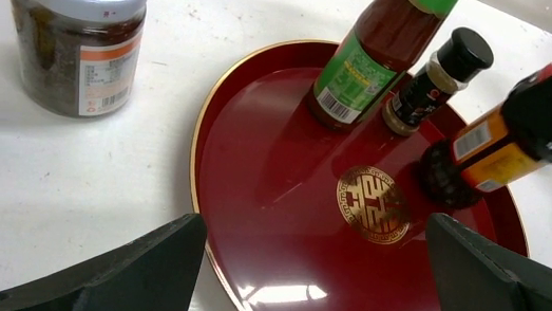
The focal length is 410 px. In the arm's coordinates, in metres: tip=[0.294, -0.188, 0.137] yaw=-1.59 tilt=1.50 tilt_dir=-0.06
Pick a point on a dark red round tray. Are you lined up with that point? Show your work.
Dark red round tray: pixel (315, 211)
Going straight down, the gripper lands at: (224, 304)
Offset right in the picture ≈ 0.060 m
Offset up in the picture ≈ 0.082 m
Picture right, in the arm's axes = (cos(yaw), sin(yaw)) = (cos(-1.59), sin(-1.59)) = (-0.019, -1.000)
Picture up, in the arm's axes = (-sin(yaw), cos(yaw)) = (1.000, -0.019)
Move = offset right × picture right + offset up × picture up = 0.060 × (-0.019, -1.000) + 0.082 × (1.000, -0.019) = (0.081, -0.062) m
Goal = tip + move = (0.294, -0.188) + (0.081, -0.062) = (0.375, -0.250) m
Distance to move = √(0.081² + (-0.062)²) = 0.102 m
Lined up (within 0.02 m)? 0.102 ≥ 0.02, so no
